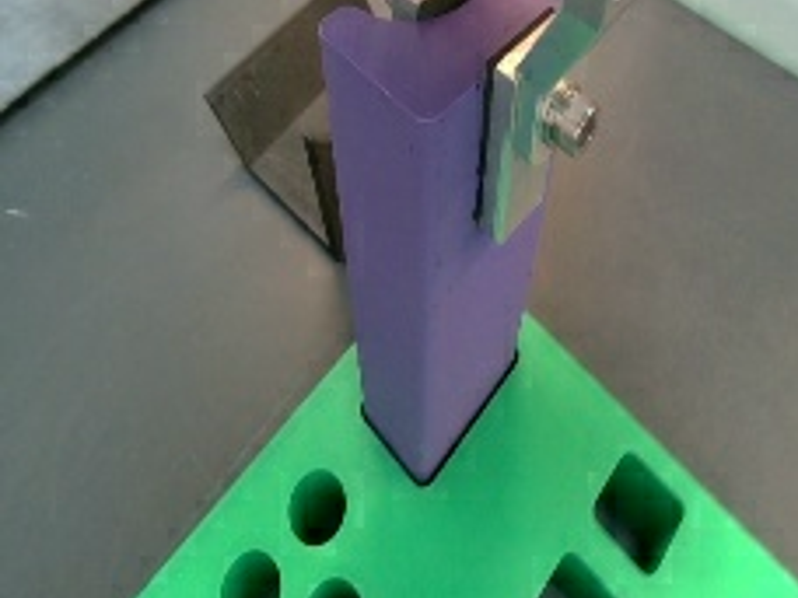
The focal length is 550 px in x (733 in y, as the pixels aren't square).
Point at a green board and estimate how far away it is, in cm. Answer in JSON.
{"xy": [561, 568], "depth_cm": 21.7}
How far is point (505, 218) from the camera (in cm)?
13.9
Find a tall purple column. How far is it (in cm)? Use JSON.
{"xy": [435, 305], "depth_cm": 14.9}
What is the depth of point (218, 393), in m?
0.279
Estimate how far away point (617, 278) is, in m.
0.308
